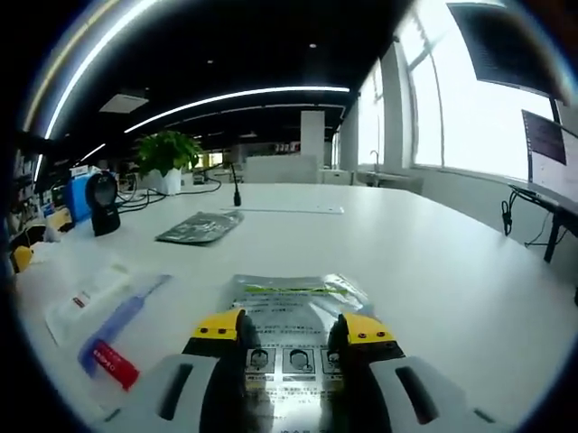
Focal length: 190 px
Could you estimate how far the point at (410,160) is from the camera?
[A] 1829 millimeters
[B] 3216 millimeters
A
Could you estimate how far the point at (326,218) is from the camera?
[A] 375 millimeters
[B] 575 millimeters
A
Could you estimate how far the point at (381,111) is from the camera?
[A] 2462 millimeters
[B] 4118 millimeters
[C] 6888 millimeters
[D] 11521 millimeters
A
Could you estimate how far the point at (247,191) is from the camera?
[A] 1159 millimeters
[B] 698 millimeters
B
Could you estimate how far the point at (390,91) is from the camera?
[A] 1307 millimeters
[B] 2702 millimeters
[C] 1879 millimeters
C
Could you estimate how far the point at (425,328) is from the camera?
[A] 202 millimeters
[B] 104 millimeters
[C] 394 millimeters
B
